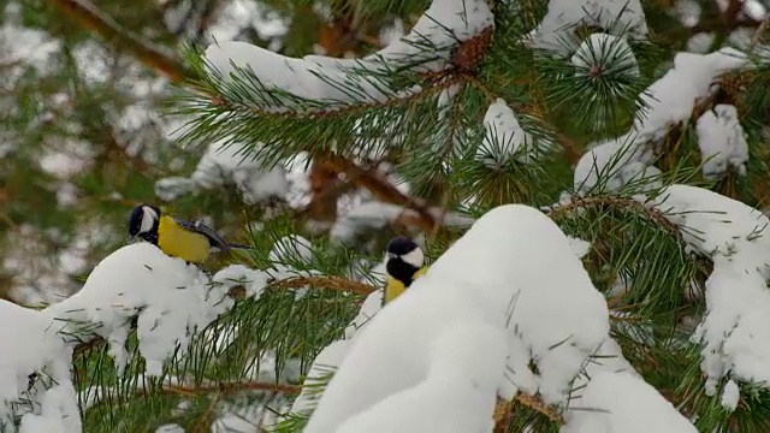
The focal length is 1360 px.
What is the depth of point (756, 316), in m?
0.868
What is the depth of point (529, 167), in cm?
106.1
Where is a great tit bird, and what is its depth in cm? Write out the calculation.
Location: (177, 235)
Edges: (129, 219), (249, 248)
Size in the image = sqrt((249 - 129)^2 + (248 - 219)^2) = 123 px
True size ≈ 12.5 cm
Depth = focal length * true size / size in the image = 1360 * 12.5 / 123 = 138.2 cm
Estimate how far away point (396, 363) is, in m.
0.726
